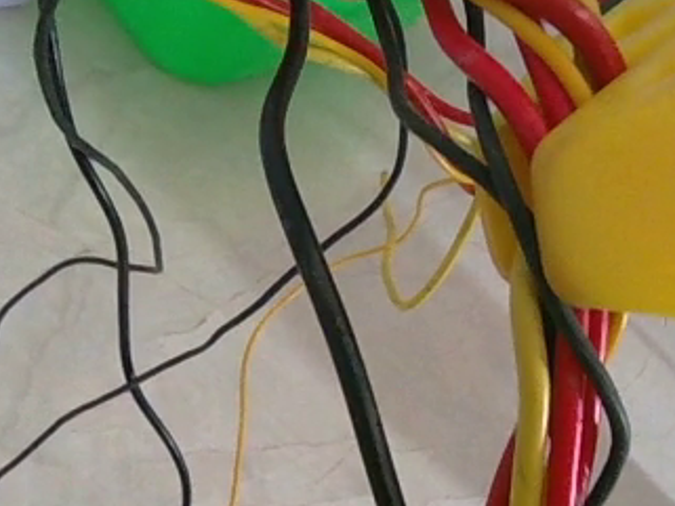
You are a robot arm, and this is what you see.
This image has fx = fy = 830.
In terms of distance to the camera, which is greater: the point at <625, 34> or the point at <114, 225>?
The point at <114, 225>
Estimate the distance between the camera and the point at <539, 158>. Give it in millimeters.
73mm
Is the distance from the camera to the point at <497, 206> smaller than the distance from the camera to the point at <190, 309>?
Yes
